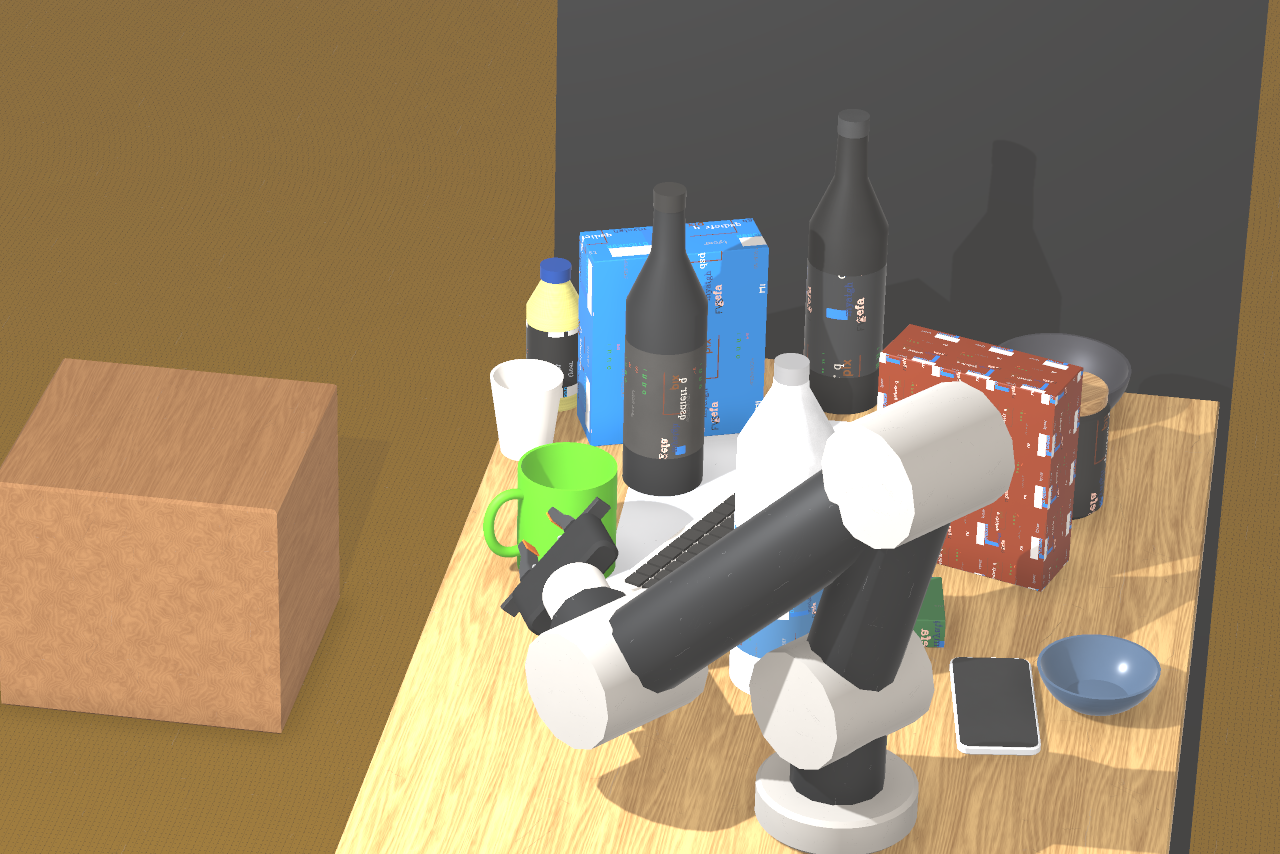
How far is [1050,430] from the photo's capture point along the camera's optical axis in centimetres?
412.8

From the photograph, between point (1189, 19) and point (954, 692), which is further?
point (1189, 19)

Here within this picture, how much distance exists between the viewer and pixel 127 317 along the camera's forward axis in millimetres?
6622

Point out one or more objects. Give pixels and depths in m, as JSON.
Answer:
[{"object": "bottle", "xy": [846, 279], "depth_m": 4.423}]

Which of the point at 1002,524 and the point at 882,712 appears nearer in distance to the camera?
the point at 882,712

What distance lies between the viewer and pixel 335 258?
22.302ft

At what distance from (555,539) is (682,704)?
341 mm

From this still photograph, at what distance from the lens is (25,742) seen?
564.4 centimetres

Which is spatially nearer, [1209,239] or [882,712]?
[882,712]

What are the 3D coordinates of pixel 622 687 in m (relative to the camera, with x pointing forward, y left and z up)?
(3.799, 0.014, -0.213)

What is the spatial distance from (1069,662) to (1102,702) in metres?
0.091

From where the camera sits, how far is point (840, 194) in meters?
4.402

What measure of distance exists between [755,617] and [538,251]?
3121mm

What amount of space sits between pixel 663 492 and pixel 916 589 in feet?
2.200

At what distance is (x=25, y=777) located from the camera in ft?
18.296

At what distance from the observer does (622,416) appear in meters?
4.418

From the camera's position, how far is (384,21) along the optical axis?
754.5cm

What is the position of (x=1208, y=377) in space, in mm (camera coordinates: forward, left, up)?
(4684, -573, 50)
